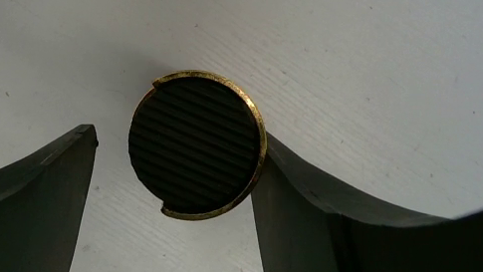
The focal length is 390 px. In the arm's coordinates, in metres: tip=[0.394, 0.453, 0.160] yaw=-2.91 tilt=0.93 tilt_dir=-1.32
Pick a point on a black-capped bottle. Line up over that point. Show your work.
Black-capped bottle: pixel (196, 143)
Where the gripper would land: (169, 135)
Gap right in the image ≈ 0.010 m
Gap up in the image ≈ -0.001 m
Image right, in the arm's axes = (cos(yaw), sin(yaw)) = (cos(-2.91), sin(-2.91)) = (-0.973, -0.230)
Image up, in the arm's axes = (-sin(yaw), cos(yaw)) = (0.230, -0.973)
Move = gap right · image right + gap up · image up = 0.010 · (-0.973, -0.230) + (-0.001) · (0.230, -0.973) = (-0.010, -0.001) m
Goal = tip + move = (0.394, 0.453) + (-0.010, -0.001) = (0.384, 0.452) m
Length of the move = √((-0.010)² + (-0.001)²) = 0.010 m
Lined up before moving (within 0.02 m)? 0.010 < 0.02, so yes
